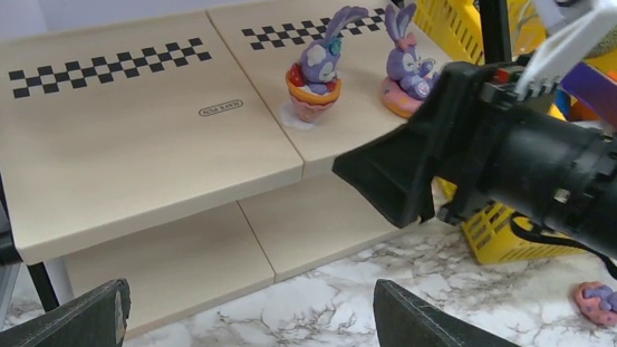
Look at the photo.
Ignoring sideways offset, the purple bunny at x=318, y=58 is ahead of the fingertips along the gripper's axis by 9.4 inches.
The TCP must translate sideways to align with the purple bunny at x=318, y=58, by 1.8 inches right.
